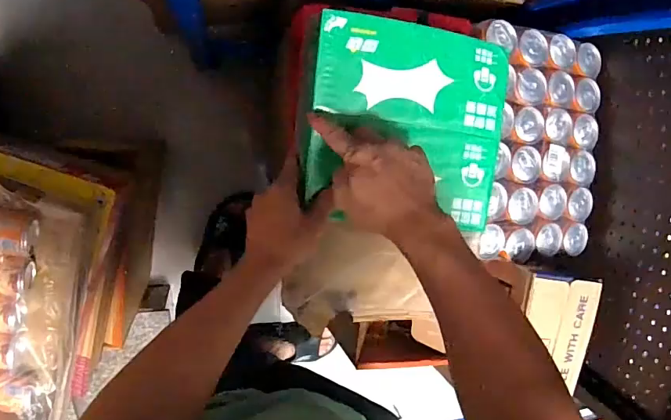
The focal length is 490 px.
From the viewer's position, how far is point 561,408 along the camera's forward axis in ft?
0.949

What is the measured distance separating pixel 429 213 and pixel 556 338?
38.9 centimetres

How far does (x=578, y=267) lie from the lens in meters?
0.721

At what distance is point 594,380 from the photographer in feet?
2.256

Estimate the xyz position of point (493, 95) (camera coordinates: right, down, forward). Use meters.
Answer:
(0.187, -0.138, 0.542)

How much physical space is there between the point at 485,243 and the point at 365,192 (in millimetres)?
320

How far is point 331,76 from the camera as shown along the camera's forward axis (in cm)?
50.1

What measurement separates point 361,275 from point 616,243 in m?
0.425

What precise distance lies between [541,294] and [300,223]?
1.207 ft

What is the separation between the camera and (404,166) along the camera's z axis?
1.384ft

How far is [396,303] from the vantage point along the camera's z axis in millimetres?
583

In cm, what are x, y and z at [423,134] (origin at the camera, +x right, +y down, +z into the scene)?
(9.8, -8.5, 53.3)

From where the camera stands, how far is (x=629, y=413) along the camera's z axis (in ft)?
1.962

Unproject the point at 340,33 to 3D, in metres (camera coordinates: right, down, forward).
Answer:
(0.009, -0.186, 0.486)

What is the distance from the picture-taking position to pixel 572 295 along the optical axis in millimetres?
645

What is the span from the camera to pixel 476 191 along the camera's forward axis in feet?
1.845
